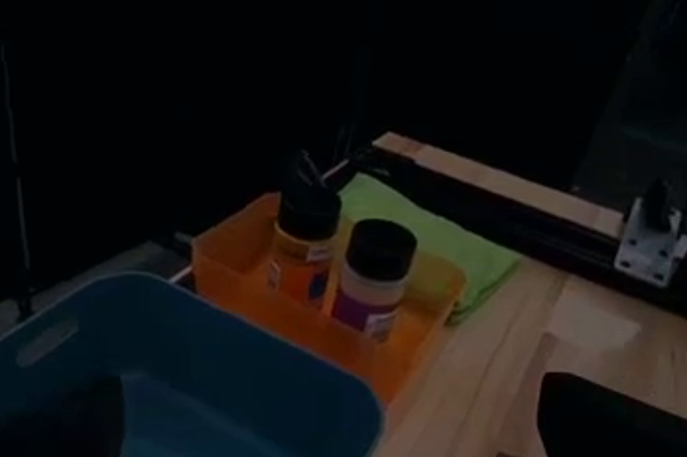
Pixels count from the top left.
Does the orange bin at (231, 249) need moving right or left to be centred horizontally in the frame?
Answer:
right
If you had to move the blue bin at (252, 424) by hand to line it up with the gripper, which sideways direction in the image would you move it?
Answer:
right
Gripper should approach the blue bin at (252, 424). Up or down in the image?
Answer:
down
